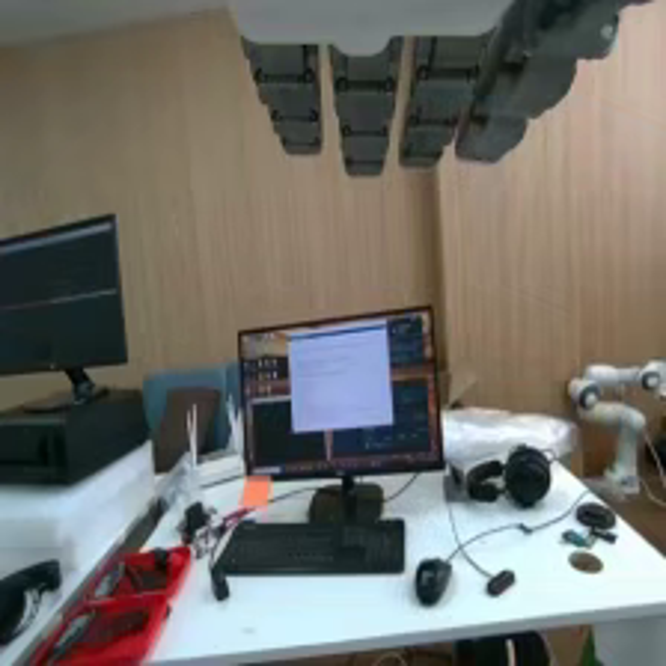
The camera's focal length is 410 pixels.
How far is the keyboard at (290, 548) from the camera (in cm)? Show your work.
Real size ≈ 42.1 cm
Edge pixels: (224, 550), (402, 546)
Size in pixels = √((402 − 224)² + (550 − 546)²) = 178 px
Distance = focal length × real size / size in pixels = 410 × 42.1 / 178 = 97.0 cm
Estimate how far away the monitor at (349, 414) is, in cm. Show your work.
Real size ≈ 51.5 cm
Edge pixels: (246, 420), (439, 409)
Size in pixels = √((439 − 246)² + (420 − 409)²) = 193 px
Distance = focal length × real size / size in pixels = 410 × 51.5 / 193 = 109.4 cm
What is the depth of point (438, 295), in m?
2.70
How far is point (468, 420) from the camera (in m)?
1.15
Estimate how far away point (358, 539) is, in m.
0.94
